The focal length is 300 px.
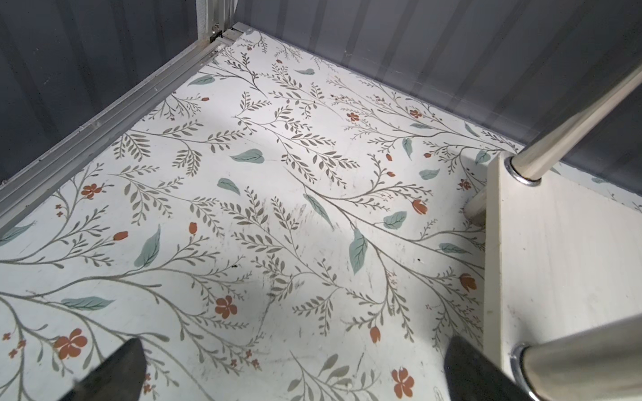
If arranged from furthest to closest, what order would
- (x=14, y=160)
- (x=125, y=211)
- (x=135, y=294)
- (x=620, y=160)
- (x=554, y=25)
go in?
1. (x=620, y=160)
2. (x=554, y=25)
3. (x=14, y=160)
4. (x=125, y=211)
5. (x=135, y=294)

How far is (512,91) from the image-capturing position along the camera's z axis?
1.385 ft

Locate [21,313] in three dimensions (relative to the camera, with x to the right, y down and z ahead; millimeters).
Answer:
(-181, 64, 170)

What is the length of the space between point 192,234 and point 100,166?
0.098 meters

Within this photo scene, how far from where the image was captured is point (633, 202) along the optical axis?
41.2 centimetres

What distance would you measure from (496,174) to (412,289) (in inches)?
4.54

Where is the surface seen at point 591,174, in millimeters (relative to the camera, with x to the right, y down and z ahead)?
(350, -34, 426)

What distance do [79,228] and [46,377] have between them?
89 mm

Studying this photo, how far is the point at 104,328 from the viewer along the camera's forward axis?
179 millimetres

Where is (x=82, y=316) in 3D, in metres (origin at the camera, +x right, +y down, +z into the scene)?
(-0.149, 0.068, 0.179)

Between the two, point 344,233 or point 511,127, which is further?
point 511,127

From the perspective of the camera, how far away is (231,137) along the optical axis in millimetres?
292

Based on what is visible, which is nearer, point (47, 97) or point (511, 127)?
point (47, 97)

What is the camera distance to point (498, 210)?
0.239m

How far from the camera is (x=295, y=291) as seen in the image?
0.227 metres

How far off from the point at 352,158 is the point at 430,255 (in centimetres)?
11.6

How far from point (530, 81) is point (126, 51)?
1.655ft

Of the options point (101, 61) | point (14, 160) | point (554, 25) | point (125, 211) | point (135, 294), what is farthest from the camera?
point (554, 25)

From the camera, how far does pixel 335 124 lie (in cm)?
34.6

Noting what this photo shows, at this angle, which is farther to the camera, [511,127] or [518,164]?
[511,127]

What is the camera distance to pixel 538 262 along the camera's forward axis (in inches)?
8.57

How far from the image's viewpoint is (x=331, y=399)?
7.73 inches

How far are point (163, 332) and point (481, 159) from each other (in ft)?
1.219
